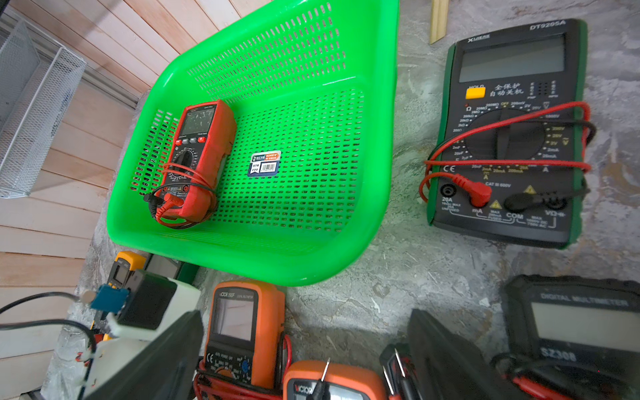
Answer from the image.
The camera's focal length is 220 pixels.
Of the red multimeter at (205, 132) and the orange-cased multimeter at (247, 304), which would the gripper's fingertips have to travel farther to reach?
the red multimeter

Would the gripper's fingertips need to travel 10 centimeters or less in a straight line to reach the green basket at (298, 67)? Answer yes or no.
no

